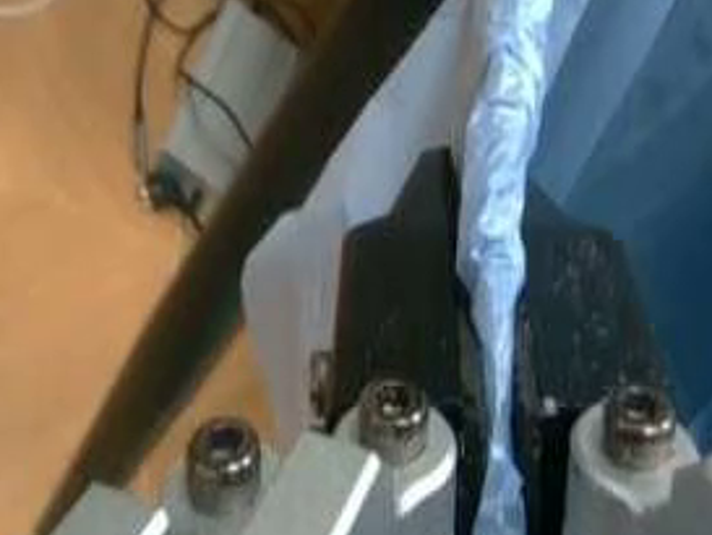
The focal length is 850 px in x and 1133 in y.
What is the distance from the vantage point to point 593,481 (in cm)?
7.9

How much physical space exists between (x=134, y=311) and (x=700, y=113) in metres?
0.845

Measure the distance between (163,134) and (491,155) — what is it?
3.368 feet

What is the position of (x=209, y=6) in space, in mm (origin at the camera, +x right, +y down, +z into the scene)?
(-207, -283, 1218)

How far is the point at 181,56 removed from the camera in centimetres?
115.6

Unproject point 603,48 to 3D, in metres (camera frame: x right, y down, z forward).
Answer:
(0.049, -0.032, 0.160)

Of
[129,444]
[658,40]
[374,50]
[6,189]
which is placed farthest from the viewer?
[6,189]

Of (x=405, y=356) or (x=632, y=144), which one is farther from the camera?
(x=632, y=144)

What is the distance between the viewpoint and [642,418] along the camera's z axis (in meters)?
0.081

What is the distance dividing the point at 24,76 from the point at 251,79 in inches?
11.07

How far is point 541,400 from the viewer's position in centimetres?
8.7

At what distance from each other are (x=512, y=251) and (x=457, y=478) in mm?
22

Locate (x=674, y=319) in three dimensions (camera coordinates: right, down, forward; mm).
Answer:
(88, 11, 227)

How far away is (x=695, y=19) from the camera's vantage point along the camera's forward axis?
0.571ft

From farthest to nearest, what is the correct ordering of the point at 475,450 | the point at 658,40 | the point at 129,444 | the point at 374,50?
1. the point at 129,444
2. the point at 374,50
3. the point at 658,40
4. the point at 475,450

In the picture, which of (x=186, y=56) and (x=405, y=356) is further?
(x=186, y=56)

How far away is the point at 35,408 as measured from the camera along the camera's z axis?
34.46 inches

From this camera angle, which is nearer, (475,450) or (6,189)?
(475,450)

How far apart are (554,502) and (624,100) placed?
0.362ft

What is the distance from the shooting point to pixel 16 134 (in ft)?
3.231

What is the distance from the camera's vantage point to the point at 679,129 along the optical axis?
19.4 centimetres

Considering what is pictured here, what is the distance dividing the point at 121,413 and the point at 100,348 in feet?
1.335

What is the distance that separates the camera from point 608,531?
0.080 meters
